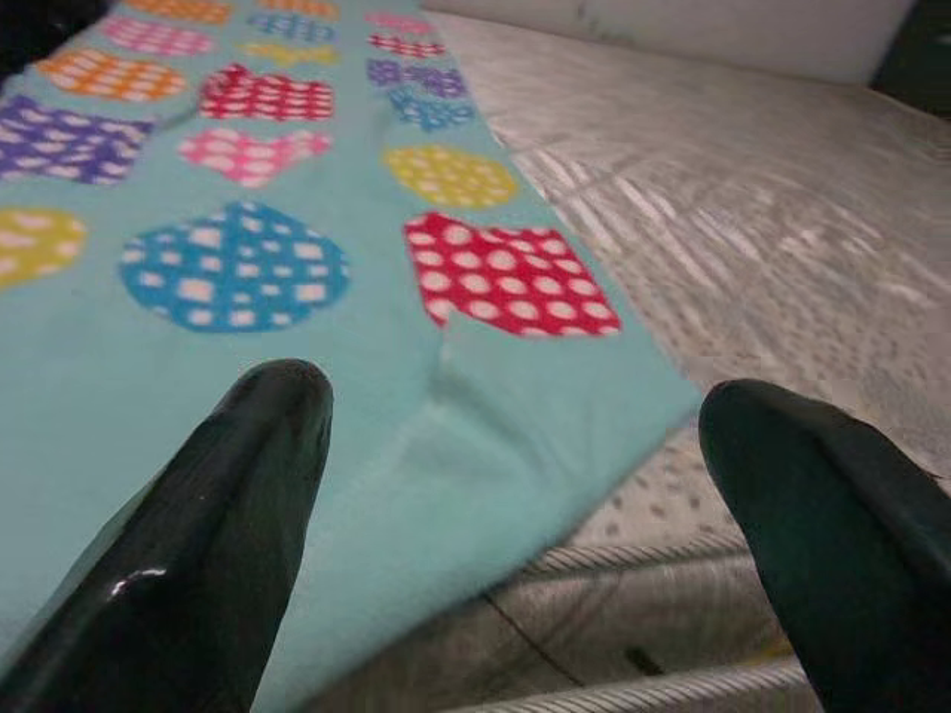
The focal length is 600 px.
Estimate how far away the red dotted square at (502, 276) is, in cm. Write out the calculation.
Actual size ≈ 13.8 cm
Edges: (415, 266), (601, 288)
Apparent size = sqrt((601 - 415)^2 + (288 - 266)^2) = 187 px
Distance from the camera = focal length * actual size / apparent size = 600 * 13.8 / 187 = 44.3 cm
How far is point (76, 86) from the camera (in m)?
0.560
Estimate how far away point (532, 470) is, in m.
0.278
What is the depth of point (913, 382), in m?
0.431
